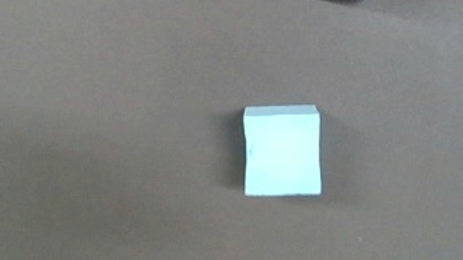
(1) Can I get the width of the blue block seen at <281, 134> in mm? Answer in JSON.
Solution: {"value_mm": 58}
(2) Give me the depth of the blue block seen at <281, 134>. [mm] Answer in JSON.
Solution: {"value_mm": 463}
